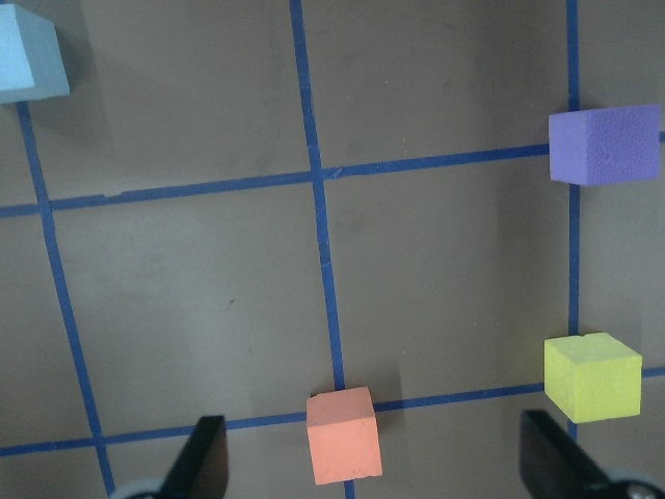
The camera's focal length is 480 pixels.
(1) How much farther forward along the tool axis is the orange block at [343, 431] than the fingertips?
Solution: 25.3 centimeters
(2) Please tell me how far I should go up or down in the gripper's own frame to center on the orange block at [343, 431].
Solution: down by 13.2 centimeters
